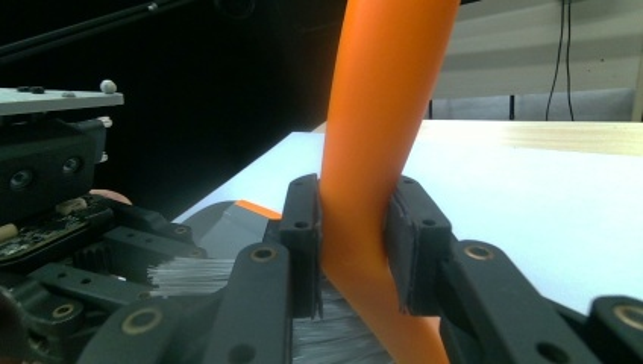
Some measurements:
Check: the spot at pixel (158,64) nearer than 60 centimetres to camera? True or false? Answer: False
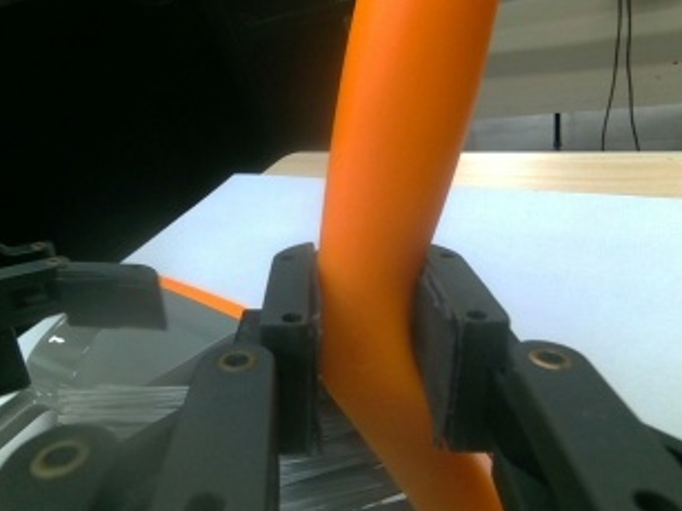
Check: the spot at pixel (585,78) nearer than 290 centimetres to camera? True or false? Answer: True
